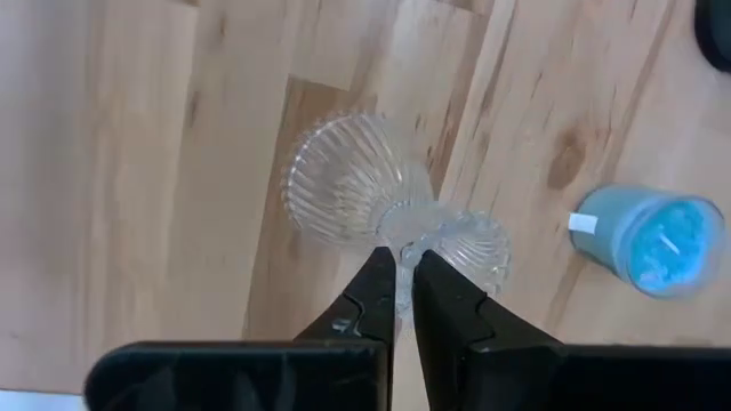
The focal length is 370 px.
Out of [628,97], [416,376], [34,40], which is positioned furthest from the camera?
[416,376]

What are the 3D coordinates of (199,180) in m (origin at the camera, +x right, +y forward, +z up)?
(-0.084, 0.183, 0.014)

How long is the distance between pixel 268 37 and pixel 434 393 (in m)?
0.161

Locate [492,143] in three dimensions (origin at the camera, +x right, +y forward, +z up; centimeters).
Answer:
(6.5, 19.3, 3.4)

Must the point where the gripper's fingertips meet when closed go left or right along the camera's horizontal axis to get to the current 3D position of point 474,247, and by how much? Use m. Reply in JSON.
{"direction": "right", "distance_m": 0.048}

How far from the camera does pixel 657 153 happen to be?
205 mm

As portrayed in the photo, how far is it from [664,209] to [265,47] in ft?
0.657

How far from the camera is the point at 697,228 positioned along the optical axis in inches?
6.95

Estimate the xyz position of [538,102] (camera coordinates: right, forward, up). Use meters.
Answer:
(0.088, 0.190, 0.055)

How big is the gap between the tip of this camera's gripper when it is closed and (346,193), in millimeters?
75

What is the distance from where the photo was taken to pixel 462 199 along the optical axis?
0.200 meters

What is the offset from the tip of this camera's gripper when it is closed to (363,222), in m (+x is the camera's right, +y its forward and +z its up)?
(-0.012, 0.070, 0.012)

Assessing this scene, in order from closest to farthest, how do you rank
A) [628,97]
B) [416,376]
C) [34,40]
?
[34,40] → [628,97] → [416,376]

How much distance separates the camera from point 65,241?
18.4 centimetres

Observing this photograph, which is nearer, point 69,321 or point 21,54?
point 21,54

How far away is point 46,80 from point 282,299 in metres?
0.151

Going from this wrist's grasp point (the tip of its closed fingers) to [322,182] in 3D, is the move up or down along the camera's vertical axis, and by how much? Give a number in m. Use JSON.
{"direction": "up", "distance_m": 0.032}

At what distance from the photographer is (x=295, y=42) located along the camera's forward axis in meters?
0.171

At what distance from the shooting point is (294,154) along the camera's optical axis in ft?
0.605

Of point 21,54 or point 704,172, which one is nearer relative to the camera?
point 21,54

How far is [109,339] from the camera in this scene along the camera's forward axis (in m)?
0.201

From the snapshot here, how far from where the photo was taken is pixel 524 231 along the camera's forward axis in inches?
8.24

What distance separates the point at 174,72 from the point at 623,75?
22.3 centimetres

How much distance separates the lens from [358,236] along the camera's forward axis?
0.607ft

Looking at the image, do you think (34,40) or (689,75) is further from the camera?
(689,75)

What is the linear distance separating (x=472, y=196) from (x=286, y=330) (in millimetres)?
129

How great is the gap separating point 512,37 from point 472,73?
26mm
